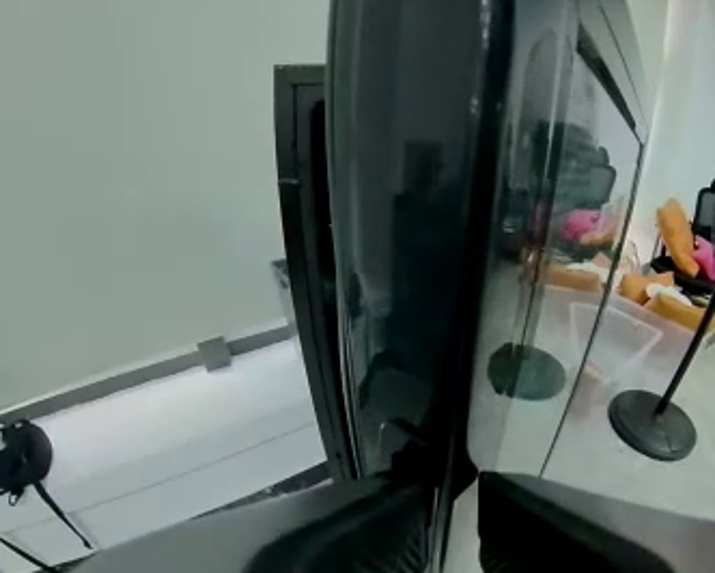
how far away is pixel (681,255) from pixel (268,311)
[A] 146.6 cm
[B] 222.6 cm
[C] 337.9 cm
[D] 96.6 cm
[B] 222.6 cm
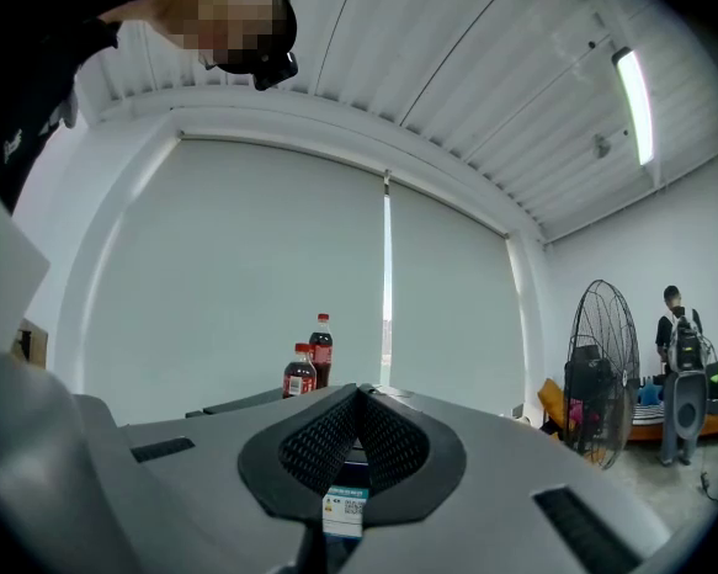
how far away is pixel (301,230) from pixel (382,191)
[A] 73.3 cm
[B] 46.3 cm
[A] 73.3 cm
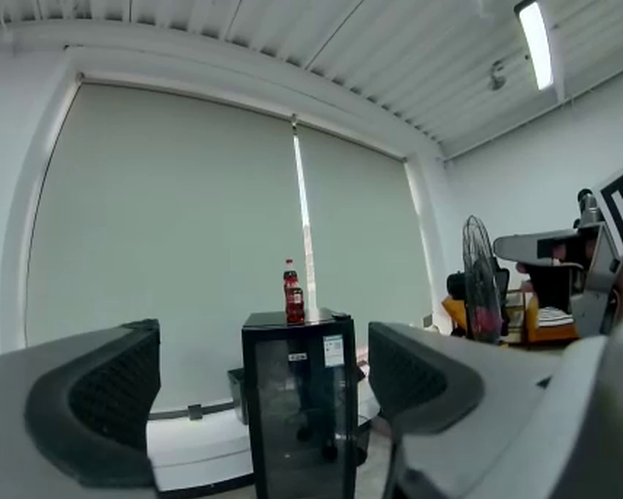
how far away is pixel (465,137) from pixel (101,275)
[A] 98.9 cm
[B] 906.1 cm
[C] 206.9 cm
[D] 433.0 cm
[D] 433.0 cm
